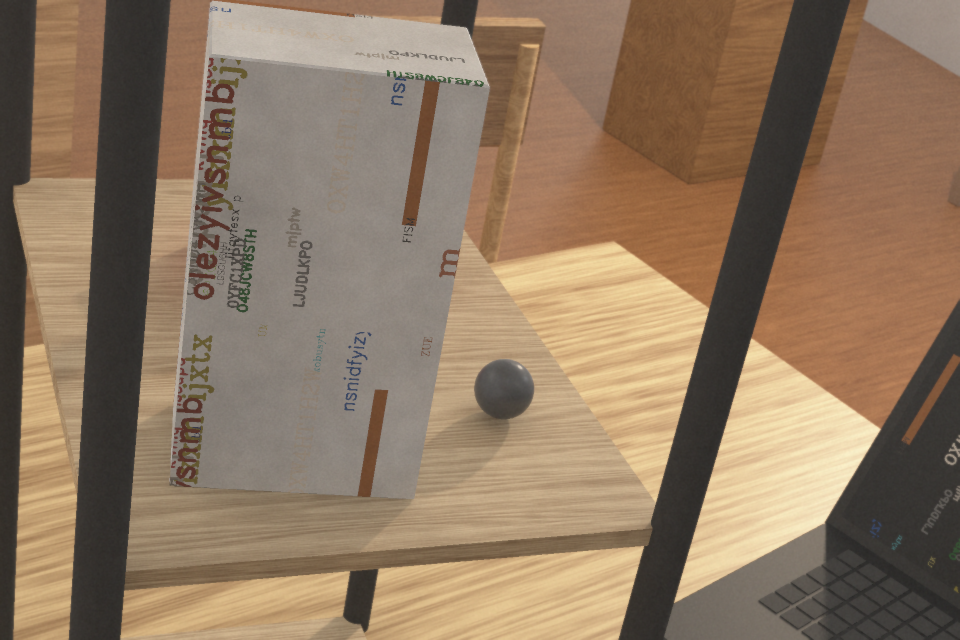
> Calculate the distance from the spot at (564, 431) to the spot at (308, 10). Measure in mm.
about 216 mm
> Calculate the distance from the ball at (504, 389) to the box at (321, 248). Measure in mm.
about 136 mm
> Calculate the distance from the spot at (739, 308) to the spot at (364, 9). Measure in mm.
about 4213 mm
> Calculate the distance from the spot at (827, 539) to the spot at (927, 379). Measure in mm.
about 141 mm
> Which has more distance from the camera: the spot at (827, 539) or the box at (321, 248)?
the spot at (827, 539)
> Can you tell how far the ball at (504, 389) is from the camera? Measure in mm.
about 659 mm
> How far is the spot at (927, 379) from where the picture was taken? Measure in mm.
about 1185 mm
